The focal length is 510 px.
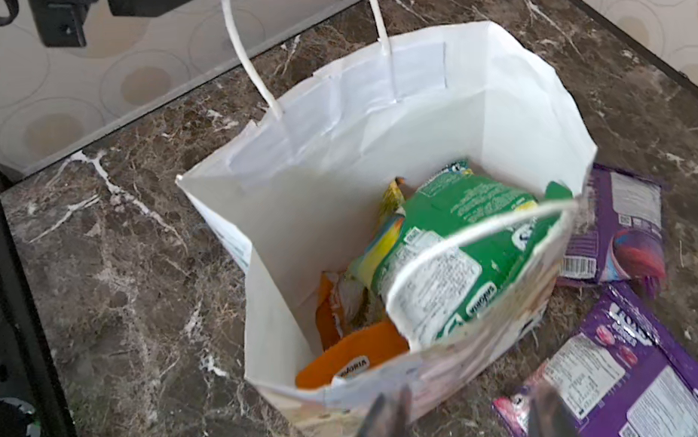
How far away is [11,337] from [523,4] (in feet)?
2.175

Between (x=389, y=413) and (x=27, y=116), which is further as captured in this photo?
(x=27, y=116)

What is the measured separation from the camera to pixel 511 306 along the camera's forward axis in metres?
0.271

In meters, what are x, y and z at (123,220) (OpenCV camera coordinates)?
(-0.227, -0.005, 0.611)

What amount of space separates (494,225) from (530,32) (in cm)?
42.5

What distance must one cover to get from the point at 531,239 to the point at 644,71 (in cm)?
42.7

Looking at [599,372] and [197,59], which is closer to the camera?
[599,372]

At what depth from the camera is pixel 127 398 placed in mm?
527

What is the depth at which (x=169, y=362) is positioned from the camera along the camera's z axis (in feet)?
1.748

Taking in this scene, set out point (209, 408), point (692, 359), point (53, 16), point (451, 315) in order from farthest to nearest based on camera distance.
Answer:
point (209, 408), point (692, 359), point (451, 315), point (53, 16)

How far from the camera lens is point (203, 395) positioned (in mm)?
514

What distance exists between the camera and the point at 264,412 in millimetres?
497

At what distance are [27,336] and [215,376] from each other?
0.184 m

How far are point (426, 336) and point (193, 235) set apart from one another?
1.134ft

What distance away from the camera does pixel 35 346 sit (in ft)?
1.854

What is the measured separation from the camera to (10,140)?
0.687 meters

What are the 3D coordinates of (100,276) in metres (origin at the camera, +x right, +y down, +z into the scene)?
(-0.233, 0.046, 0.585)

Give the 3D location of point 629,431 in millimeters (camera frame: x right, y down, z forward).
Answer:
(223, 158, 394)

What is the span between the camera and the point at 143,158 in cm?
64.2

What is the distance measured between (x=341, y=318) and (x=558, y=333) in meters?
0.201

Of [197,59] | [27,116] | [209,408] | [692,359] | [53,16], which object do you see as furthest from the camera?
[197,59]

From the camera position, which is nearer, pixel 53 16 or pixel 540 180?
pixel 53 16

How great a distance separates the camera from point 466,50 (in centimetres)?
31.4
